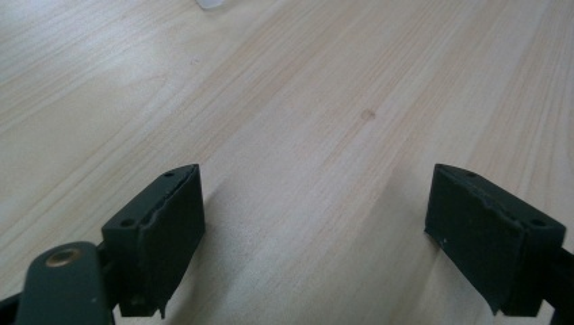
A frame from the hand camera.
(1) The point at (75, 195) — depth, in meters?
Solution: 0.107 m
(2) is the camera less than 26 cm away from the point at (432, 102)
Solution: Yes
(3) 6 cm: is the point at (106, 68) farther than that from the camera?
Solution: Yes
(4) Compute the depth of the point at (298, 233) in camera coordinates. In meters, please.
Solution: 0.100 m
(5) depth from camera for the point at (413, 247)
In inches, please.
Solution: 3.9 in
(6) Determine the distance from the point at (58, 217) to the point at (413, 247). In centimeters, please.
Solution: 12.4 cm
